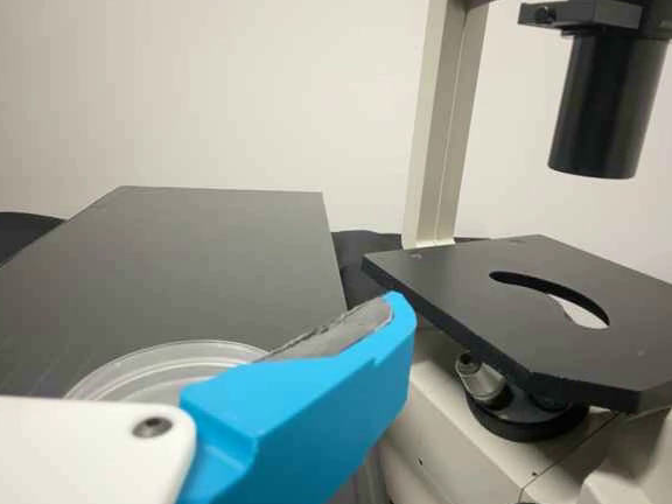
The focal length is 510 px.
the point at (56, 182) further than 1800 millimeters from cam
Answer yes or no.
No
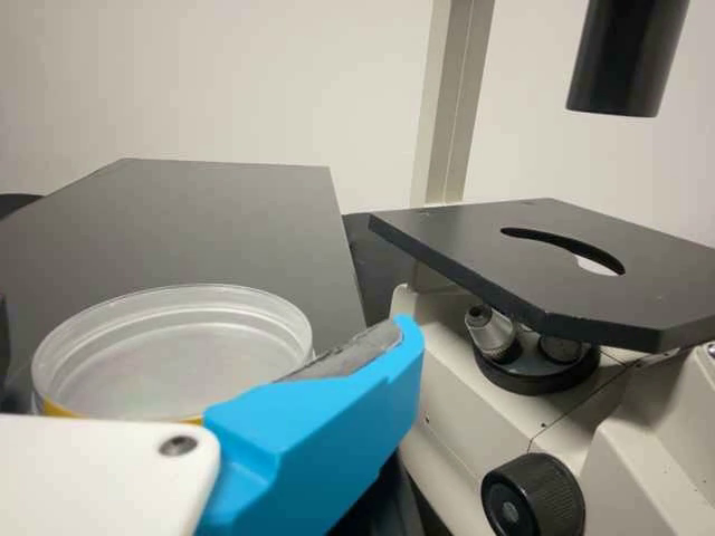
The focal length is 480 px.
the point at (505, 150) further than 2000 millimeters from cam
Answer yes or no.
No
